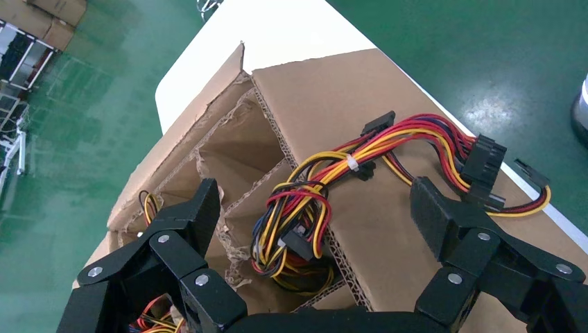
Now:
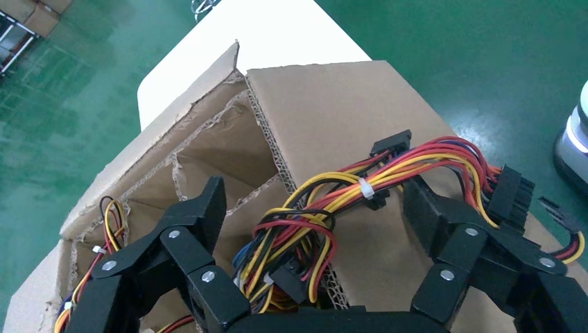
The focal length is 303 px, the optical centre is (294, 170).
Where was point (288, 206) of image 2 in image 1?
[291, 181]
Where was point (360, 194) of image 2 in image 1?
[348, 167]
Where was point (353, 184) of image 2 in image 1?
[342, 160]
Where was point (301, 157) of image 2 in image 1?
[302, 142]
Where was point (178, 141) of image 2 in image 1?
[199, 138]
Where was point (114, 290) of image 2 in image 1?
on the gripper
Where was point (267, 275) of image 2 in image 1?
[280, 239]
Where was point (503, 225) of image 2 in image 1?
[473, 184]
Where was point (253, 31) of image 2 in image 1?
[258, 26]
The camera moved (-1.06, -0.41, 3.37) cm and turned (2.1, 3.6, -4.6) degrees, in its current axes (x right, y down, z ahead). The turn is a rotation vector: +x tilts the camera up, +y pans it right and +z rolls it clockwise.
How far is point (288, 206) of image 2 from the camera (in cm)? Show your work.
Match in image 1: (291, 181)
Lens distortion: small
With the camera's turn undone = (291, 181) rotated by (-2.1, -3.6, 4.6) degrees = (271, 191)
Parallax in x = 271 - 288 = -17 px
Pixels from centre = 271 - 294 = -23 px
Depth = (focal length * move right - pixels from centre * move ahead) / parallax = (303 * (-1.06) - (-23) * 3.37) / (-17) = (-321.18 - (-77.51)) / (-17) = -243.67 / (-17) = 14.3 cm
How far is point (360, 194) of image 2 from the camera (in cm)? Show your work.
Match in image 1: (348, 167)
Lens distortion: small
With the camera's turn undone = (348, 167) rotated by (-2.1, -3.6, 4.6) degrees = (328, 182)
Parallax in x = 328 - 360 = -32 px
Pixels from centre = 328 - 294 = 34 px
Depth = (focal length * move right - pixels from centre * move ahead) / parallax = (303 * (-1.06) - 34 * 3.37) / (-32) = (-321.18 - 114.58) / (-32) = -435.76 / (-32) = 13.6 cm
